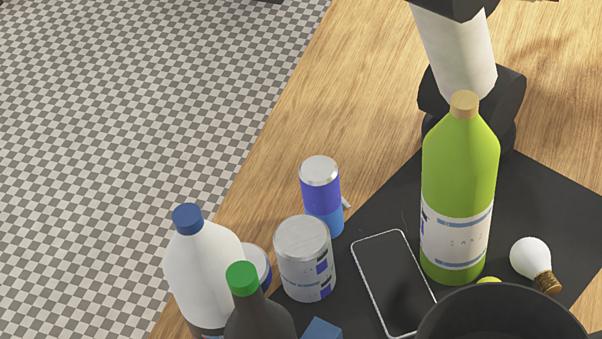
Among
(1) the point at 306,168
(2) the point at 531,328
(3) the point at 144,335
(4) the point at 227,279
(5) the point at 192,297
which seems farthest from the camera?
(3) the point at 144,335

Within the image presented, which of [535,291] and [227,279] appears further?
[535,291]

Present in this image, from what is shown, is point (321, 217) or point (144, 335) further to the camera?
point (144, 335)

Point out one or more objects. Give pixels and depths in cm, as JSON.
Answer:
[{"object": "bulb", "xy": [535, 264], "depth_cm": 99.7}, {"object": "can", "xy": [322, 192], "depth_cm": 101.6}, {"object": "bottle", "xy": [457, 192], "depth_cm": 88.2}]

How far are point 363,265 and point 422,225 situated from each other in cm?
11.7

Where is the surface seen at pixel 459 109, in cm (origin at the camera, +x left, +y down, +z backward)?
(-16.9, -6.4, -82.0)

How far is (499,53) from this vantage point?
1313mm

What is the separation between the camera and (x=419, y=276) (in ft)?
3.423

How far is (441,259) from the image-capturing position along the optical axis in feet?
3.278

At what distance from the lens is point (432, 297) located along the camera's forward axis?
102.1 cm

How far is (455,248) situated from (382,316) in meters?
0.135

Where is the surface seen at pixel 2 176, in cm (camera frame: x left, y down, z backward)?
(88.9, 2.1, -229.7)

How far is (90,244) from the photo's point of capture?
210.3 centimetres

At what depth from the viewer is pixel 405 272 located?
3.446ft

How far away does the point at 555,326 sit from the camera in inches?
35.80

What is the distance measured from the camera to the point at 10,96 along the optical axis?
2.520m

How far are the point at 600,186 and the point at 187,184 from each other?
52.08 inches

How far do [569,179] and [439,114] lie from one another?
0.709 feet
